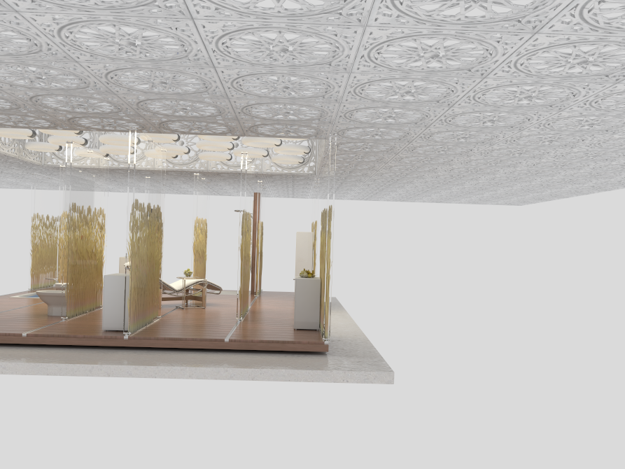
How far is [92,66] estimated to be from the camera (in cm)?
574

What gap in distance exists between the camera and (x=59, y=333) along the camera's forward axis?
775 cm

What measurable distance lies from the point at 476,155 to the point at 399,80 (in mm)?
4932

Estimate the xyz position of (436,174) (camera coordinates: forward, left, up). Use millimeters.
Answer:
(13327, -2652, 1280)

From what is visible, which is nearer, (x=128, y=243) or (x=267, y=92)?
(x=267, y=92)

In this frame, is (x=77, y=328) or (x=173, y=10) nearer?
(x=173, y=10)

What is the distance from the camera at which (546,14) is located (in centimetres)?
416

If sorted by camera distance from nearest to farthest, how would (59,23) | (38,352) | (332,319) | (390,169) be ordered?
(59,23)
(38,352)
(332,319)
(390,169)

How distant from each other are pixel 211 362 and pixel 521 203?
52.3ft

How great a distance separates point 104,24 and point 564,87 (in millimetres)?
4169

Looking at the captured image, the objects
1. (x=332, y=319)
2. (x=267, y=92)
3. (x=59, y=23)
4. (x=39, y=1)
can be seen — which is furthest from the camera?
(x=332, y=319)

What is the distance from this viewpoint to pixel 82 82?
20.9 feet

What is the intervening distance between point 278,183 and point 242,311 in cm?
720

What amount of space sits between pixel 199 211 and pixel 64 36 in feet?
27.2

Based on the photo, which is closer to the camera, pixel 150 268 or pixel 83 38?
pixel 83 38

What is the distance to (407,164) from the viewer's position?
39.1 ft

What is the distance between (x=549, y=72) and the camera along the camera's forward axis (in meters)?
5.53

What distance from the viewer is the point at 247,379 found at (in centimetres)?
676

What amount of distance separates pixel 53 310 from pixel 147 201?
8.49 ft

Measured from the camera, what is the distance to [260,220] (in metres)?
13.9

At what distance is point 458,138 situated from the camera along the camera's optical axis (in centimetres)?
893

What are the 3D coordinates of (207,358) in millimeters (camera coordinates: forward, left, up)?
(7308, 1242, -1461)

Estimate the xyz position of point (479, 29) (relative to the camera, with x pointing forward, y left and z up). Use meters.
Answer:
(4.47, -1.19, 1.47)
